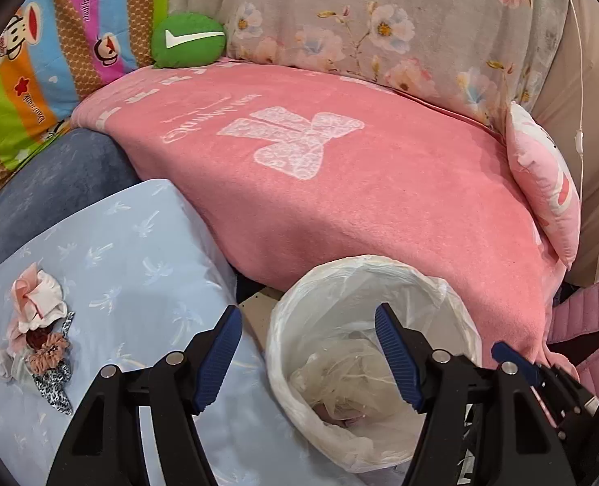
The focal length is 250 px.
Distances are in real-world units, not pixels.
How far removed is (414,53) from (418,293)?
74.8 cm

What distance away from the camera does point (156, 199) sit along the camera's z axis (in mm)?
368

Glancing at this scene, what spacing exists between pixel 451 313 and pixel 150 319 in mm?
371

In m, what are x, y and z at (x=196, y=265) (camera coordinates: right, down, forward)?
(-0.130, 0.029, 0.298)

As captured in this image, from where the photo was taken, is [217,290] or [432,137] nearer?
[217,290]

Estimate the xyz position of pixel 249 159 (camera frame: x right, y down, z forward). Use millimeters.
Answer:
(-78, -130, 367)

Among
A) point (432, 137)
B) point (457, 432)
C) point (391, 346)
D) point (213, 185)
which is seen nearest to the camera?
point (457, 432)

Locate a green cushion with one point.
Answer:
[188,37]

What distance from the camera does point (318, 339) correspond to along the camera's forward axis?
16.39 inches

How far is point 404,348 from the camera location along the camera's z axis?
0.274 feet

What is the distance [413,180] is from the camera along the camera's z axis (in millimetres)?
387

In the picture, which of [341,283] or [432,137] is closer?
[341,283]

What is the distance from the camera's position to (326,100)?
56.9 cm

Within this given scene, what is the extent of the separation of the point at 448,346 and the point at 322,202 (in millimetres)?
265

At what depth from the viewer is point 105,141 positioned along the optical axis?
51.4cm

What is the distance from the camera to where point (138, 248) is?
30.1 centimetres

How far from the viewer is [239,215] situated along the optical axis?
401 millimetres

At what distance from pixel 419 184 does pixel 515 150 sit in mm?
296

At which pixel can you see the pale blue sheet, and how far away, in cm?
(121, 261), 28.4 cm

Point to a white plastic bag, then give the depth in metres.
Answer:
(344, 274), 0.302 metres
